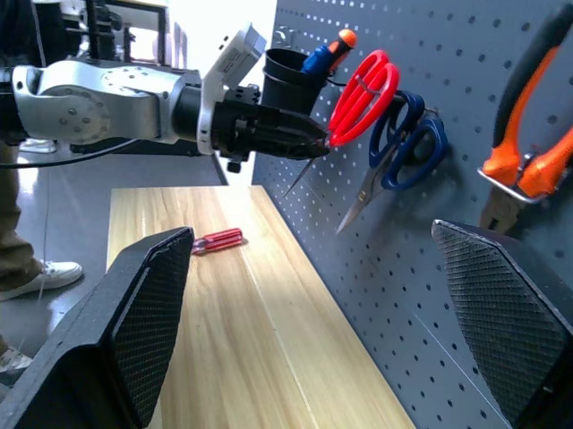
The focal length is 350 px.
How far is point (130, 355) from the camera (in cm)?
6.3
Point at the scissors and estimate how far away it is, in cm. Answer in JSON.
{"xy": [377, 76], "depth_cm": 27.8}
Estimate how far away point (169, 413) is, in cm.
31.8
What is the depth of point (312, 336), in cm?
42.2
